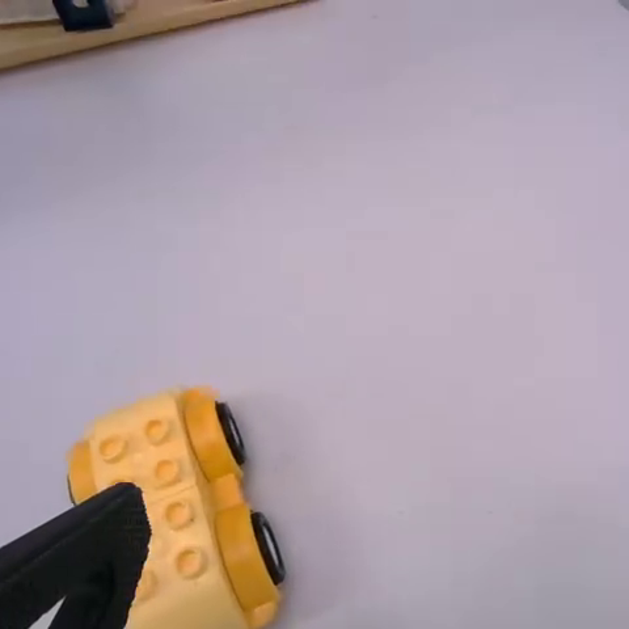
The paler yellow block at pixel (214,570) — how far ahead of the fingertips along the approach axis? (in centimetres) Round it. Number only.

4

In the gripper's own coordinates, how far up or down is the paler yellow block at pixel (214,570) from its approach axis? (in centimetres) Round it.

7 down

